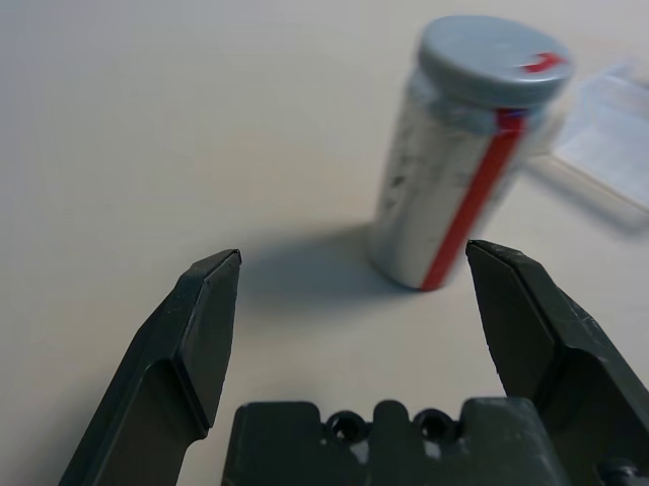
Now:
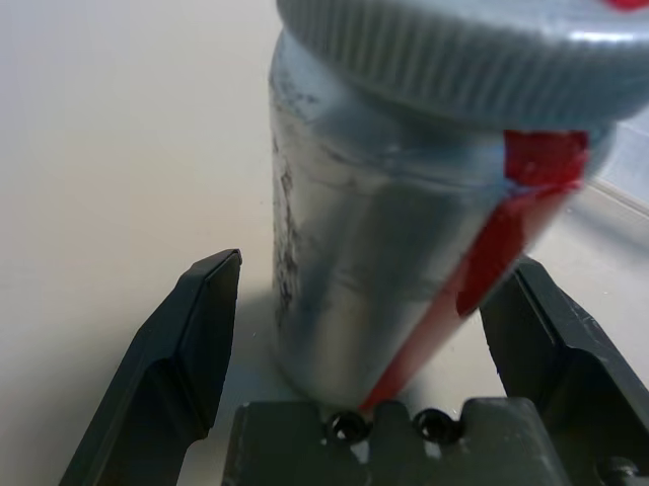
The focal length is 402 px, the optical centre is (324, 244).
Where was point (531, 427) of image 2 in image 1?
on the gripper
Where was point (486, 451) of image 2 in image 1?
on the gripper
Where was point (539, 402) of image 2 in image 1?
on the gripper
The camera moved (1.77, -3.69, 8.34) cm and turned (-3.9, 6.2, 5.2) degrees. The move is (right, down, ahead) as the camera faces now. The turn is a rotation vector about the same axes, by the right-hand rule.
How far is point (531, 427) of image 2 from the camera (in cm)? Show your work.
Match in image 1: it moves with the camera, so can't triangulate
Depth by eye ~ 6.1 cm
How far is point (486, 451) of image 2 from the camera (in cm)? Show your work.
Match in image 1: it moves with the camera, so can't triangulate
Depth by eye ~ 5.8 cm
